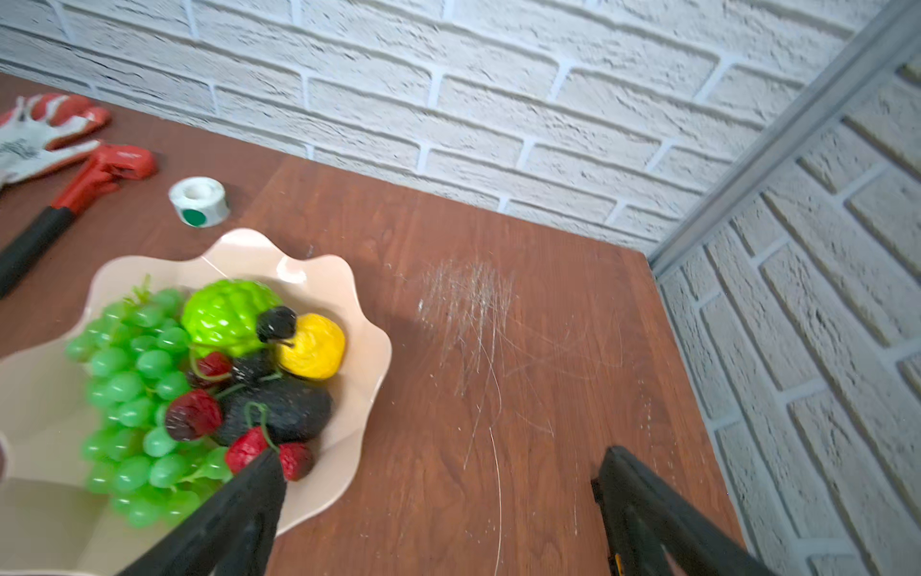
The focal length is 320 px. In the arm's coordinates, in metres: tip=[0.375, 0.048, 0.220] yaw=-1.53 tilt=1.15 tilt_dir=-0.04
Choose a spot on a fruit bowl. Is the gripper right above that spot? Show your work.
Fruit bowl: pixel (62, 531)
Where the gripper would land: (392, 524)
Offset right in the image ≈ -0.190 m
Offset up in the image ≈ -0.007 m
Image right, in the arm's axes = (cos(yaw), sin(yaw)) = (cos(-1.53), sin(-1.53)) = (0.041, -0.999)
Image up, in the arm's axes = (-sin(yaw), cos(yaw)) = (0.999, 0.041)
Move = offset right · image right + offset up · image up = -0.190 · (0.041, -0.999) + (-0.007) · (0.999, 0.041) = (-0.015, 0.190) m
New position = tip + move = (0.375, 0.048) + (-0.015, 0.190) = (0.360, 0.238) m
Distance to move = √((-0.015)² + 0.190²) = 0.191 m
Lined up (within 0.02 m)? 0.191 ≥ 0.02, so no
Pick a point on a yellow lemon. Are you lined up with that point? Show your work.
Yellow lemon: pixel (312, 358)
Where the gripper would land: (392, 524)
Offset right in the image ≈ -0.075 m
Offset up in the image ≈ 0.096 m
Image right, in the arm's axes = (cos(yaw), sin(yaw)) = (cos(-1.53), sin(-1.53)) = (0.041, -0.999)
Image up, in the arm's axes = (-sin(yaw), cos(yaw)) = (0.999, 0.041)
Move = offset right · image right + offset up · image up = -0.075 · (0.041, -0.999) + 0.096 · (0.999, 0.041) = (0.093, 0.079) m
New position = tip + move = (0.375, 0.048) + (0.093, 0.079) = (0.468, 0.127) m
Distance to move = √(0.093² + 0.079²) = 0.122 m
Lined up (within 0.02 m)? 0.122 ≥ 0.02, so no
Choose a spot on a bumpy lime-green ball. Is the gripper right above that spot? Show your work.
Bumpy lime-green ball: pixel (225, 306)
Where the gripper would land: (392, 524)
Offset right in the image ≈ -0.143 m
Offset up in the image ≈ 0.123 m
Image right, in the arm's axes = (cos(yaw), sin(yaw)) = (cos(-1.53), sin(-1.53)) = (0.041, -0.999)
Image up, in the arm's axes = (-sin(yaw), cos(yaw)) = (0.999, 0.041)
Move = offset right · image right + offset up · image up = -0.143 · (0.041, -0.999) + 0.123 · (0.999, 0.041) = (0.117, 0.148) m
New position = tip + move = (0.375, 0.048) + (0.117, 0.148) = (0.492, 0.196) m
Distance to move = √(0.117² + 0.148²) = 0.189 m
Lined up (within 0.02 m)? 0.189 ≥ 0.02, so no
